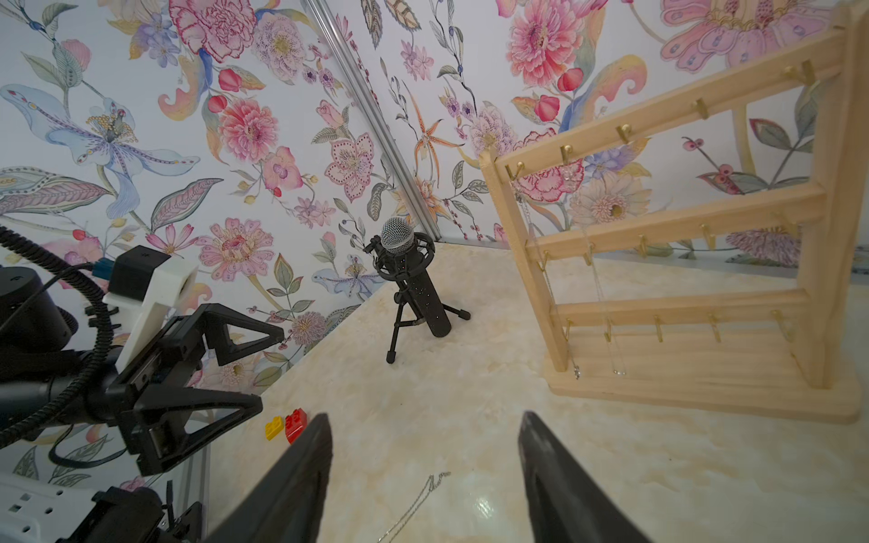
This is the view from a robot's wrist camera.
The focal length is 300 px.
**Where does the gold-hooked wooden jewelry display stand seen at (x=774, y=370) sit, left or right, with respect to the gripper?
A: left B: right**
B

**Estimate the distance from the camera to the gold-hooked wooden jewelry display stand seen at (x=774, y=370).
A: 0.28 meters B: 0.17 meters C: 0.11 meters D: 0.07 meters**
A

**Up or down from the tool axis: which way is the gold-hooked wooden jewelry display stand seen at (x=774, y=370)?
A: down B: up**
A

